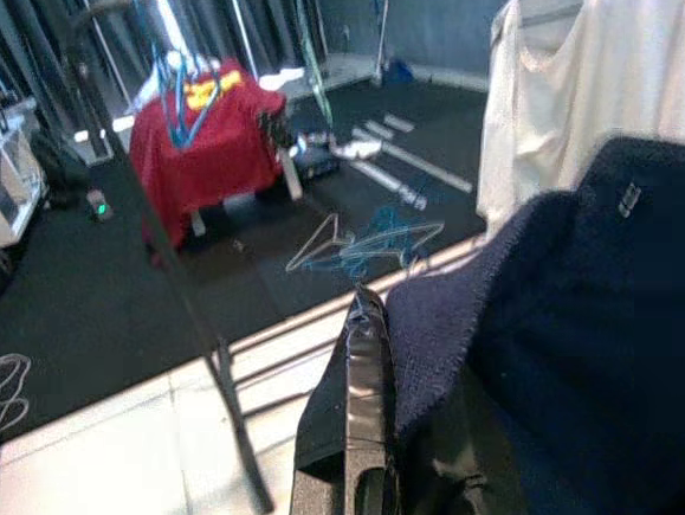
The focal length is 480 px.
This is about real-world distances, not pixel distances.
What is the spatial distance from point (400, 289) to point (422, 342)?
1.03 inches

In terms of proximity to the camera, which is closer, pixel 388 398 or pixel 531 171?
pixel 388 398

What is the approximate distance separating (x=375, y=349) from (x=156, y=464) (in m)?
1.182

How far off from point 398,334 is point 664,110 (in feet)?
3.043

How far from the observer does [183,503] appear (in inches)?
38.51

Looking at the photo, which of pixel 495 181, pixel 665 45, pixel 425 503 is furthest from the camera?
pixel 495 181

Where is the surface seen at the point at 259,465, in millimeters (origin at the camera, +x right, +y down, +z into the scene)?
(-176, 443, 1016)

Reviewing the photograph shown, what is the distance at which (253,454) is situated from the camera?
1034mm

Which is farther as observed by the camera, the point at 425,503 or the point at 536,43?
the point at 536,43

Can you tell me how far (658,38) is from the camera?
765mm

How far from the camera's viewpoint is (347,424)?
2.50 inches

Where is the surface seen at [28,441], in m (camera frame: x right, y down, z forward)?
(-0.810, 0.474, 1.224)

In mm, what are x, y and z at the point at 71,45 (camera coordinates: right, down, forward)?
(-374, -293, 659)

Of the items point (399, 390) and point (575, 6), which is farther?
point (575, 6)

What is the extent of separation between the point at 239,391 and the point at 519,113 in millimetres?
906

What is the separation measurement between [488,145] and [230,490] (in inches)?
35.64

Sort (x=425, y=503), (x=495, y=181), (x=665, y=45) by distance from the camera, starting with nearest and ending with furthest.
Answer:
1. (x=425, y=503)
2. (x=665, y=45)
3. (x=495, y=181)

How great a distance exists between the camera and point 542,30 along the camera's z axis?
0.887 meters

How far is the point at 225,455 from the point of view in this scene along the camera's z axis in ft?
3.473

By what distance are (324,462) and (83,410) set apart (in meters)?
1.451

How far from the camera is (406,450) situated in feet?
0.209

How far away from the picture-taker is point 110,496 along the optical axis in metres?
1.031

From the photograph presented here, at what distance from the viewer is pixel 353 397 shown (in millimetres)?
67
